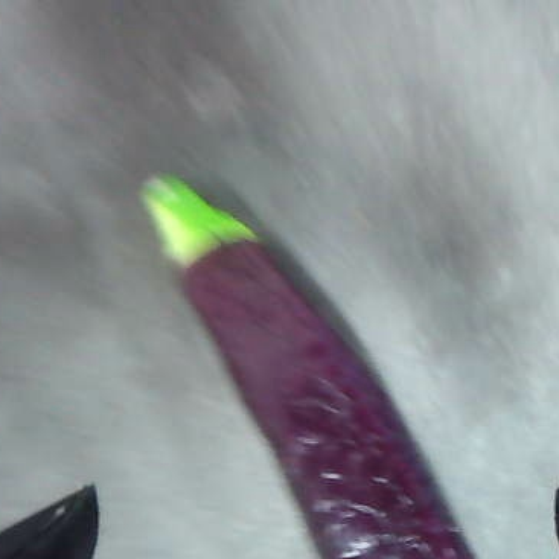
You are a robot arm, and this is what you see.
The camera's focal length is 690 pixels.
Wrist-cam up/down from the gripper axis toward the long glossy purple eggplant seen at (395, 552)	Down.
L/R offset from the fingertips to the long glossy purple eggplant	17 millimetres to the right.
the long glossy purple eggplant axial distance ahead of gripper	37 millimetres.
